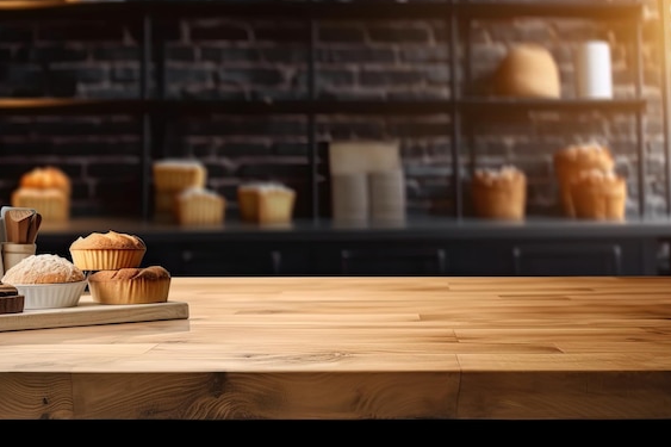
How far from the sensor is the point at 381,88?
12.7 feet

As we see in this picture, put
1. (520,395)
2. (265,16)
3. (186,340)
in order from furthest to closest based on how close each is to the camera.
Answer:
(265,16) → (186,340) → (520,395)

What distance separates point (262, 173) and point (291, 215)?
26cm

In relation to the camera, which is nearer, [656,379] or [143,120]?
[656,379]

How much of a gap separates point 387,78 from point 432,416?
327 centimetres

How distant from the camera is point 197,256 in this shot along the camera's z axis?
9.79 ft

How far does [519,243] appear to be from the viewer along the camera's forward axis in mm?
3048

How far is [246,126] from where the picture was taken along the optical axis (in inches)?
149

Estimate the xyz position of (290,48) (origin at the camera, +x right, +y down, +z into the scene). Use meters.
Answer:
(-0.21, -0.79, 3.82)

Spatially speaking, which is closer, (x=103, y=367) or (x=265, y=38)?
(x=103, y=367)

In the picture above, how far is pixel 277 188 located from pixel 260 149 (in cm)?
44

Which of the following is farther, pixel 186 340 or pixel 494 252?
pixel 494 252

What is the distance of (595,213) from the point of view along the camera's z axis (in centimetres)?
338

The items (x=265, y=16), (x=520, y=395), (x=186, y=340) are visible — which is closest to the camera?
(x=520, y=395)

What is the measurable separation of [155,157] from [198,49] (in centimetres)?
53

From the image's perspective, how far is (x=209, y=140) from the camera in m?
3.77

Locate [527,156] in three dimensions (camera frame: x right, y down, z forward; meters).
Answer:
(0.88, -0.30, 3.85)

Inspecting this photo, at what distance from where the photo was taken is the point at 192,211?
327cm

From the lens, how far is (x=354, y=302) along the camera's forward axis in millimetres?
1227

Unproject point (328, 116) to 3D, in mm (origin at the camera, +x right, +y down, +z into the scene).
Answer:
(-32, -483, 3793)

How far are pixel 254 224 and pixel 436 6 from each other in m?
1.19

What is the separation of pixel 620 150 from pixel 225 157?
5.89ft

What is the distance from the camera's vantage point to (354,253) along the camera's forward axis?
3.02 meters
